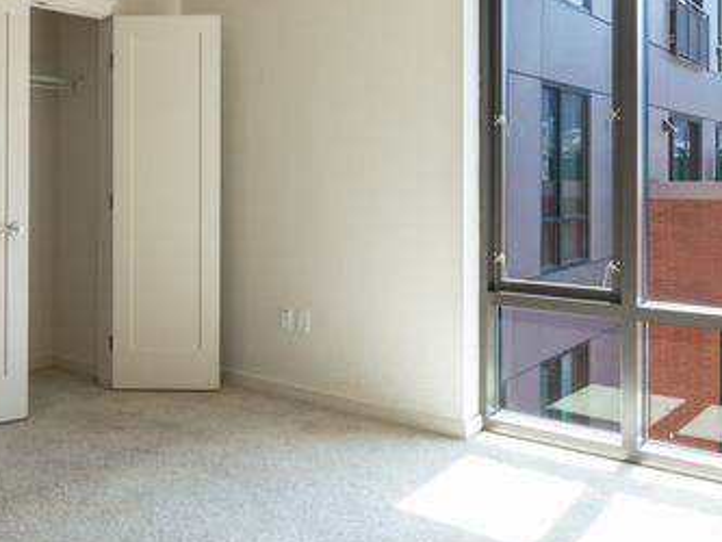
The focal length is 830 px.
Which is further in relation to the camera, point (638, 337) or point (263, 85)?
point (263, 85)

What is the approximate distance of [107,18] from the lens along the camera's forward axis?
15.7 feet

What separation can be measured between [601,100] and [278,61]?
1.84m

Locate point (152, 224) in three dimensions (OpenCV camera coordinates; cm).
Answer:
(-123, -28, 484)

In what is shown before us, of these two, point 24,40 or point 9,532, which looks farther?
point 24,40

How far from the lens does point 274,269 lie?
4927mm

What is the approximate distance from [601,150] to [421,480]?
1.73 m

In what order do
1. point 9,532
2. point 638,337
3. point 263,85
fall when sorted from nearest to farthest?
point 9,532, point 638,337, point 263,85

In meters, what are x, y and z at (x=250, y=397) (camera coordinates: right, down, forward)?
(-0.65, 0.74, 4.86)

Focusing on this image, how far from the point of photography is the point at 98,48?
16.8ft

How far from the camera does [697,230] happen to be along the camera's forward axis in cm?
380

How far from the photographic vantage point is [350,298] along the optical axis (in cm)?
460

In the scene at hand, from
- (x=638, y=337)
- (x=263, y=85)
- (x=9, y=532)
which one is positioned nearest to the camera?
(x=9, y=532)

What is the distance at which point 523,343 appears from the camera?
433cm

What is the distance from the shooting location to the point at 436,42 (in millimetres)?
4190

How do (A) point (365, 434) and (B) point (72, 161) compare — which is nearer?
(A) point (365, 434)

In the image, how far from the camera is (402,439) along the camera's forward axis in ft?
13.7

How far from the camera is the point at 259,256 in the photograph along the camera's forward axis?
5.00 metres

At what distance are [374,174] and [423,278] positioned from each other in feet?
2.04

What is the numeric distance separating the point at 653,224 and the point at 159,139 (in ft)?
8.94

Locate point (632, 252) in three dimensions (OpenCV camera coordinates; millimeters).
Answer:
(1223, -85, 3901)

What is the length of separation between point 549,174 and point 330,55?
1.36 metres

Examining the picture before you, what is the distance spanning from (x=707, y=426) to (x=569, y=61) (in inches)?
70.5
